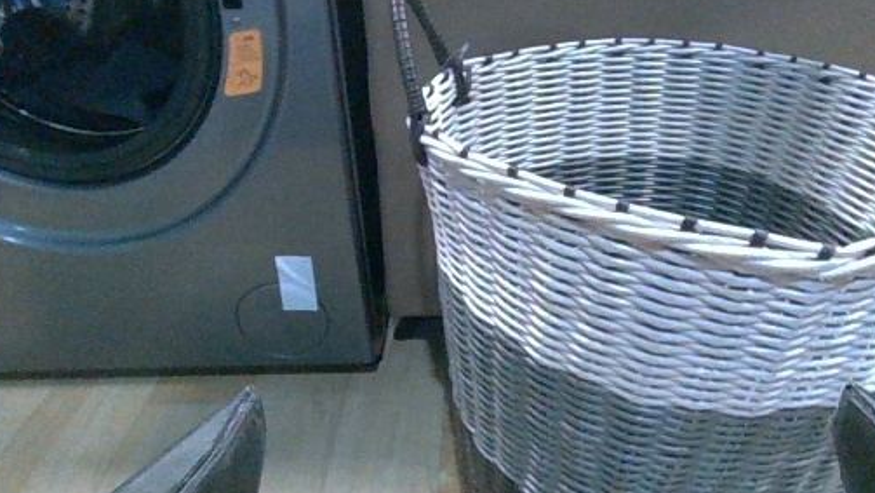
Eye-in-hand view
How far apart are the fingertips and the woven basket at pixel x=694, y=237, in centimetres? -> Roughly 26.0cm.
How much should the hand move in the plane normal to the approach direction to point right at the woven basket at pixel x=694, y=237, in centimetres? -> 9.8cm to the right and 9.4cm down.
